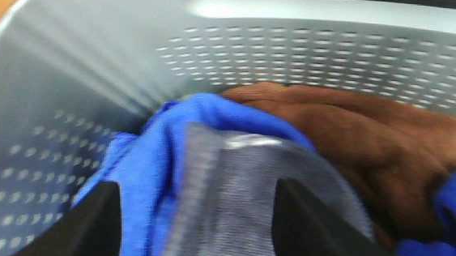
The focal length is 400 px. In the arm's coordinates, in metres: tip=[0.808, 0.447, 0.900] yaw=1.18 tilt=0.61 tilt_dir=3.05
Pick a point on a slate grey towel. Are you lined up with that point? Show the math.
Slate grey towel: at (238, 227)
Where the gripper would land, going straight down: (222, 203)
Gap right in the image ≈ 0.007 m
Gap up in the image ≈ -0.011 m
Image right, in the arm's axes = (cos(yaw), sin(yaw)) = (cos(1.18), sin(1.18)) = (0.381, 0.925)
Image up, in the arm's axes = (-sin(yaw), cos(yaw)) = (-0.925, 0.381)
Move = gap right · image right + gap up · image up = 0.007 · (0.381, 0.925) + (-0.011) · (-0.925, 0.381) = (0.013, 0.002) m
Target = tip + move = (0.808, 0.447) + (0.013, 0.002) = (0.821, 0.449) m
Length of the move = √(0.013² + 0.002²) = 0.013 m
Lined up (within 0.02 m)? 0.013 < 0.02, so yes
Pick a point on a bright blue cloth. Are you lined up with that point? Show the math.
Bright blue cloth: at (173, 130)
Where the gripper would land, going straight down: (222, 203)
Gap right in the image ≈ -0.025 m
Gap up in the image ≈ 0.035 m
Image right, in the arm's axes = (cos(yaw), sin(yaw)) = (cos(1.18), sin(1.18)) = (0.381, 0.925)
Image up, in the arm's axes = (-sin(yaw), cos(yaw)) = (-0.925, 0.381)
Move = gap right · image right + gap up · image up = -0.025 · (0.381, 0.925) + 0.035 · (-0.925, 0.381) = (-0.042, -0.010) m
Target = tip + move = (0.808, 0.447) + (-0.042, -0.010) = (0.766, 0.437) m
Length of the move = √((-0.042)² + (-0.010)²) = 0.043 m
Lined up (within 0.02 m)? 0.043 ≥ 0.02, so no
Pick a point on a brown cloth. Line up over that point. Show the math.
Brown cloth: at (359, 137)
Where the gripper would land, going straight down: (222, 203)
Gap right in the image ≈ 0.071 m
Gap up in the image ≈ 0.036 m
Image right, in the arm's axes = (cos(yaw), sin(yaw)) = (cos(1.18), sin(1.18)) = (0.381, 0.925)
Image up, in the arm's axes = (-sin(yaw), cos(yaw)) = (-0.925, 0.381)
Move = gap right · image right + gap up · image up = 0.071 · (0.381, 0.925) + 0.036 · (-0.925, 0.381) = (-0.006, 0.079) m
Target = tip + move = (0.808, 0.447) + (-0.006, 0.079) = (0.802, 0.526) m
Length of the move = √((-0.006)² + 0.079²) = 0.079 m
Lined up to begin with (within 0.02 m)? 0.079 ≥ 0.02, so no
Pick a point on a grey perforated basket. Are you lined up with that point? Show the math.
Grey perforated basket: at (100, 49)
Where the gripper would land, going straight down: (222, 203)
Gap right in the image ≈ -0.052 m
Gap up in the image ≈ 0.069 m
Image right, in the arm's axes = (cos(yaw), sin(yaw)) = (cos(1.18), sin(1.18)) = (0.381, 0.925)
Image up, in the arm's axes = (-sin(yaw), cos(yaw)) = (-0.925, 0.381)
Move = gap right · image right + gap up · image up = -0.052 · (0.381, 0.925) + 0.069 · (-0.925, 0.381) = (-0.084, -0.022) m
Target = tip + move = (0.808, 0.447) + (-0.084, -0.022) = (0.724, 0.425) m
Length of the move = √((-0.084)² + (-0.022)²) = 0.087 m
Lined up (within 0.02 m)? 0.087 ≥ 0.02, so no
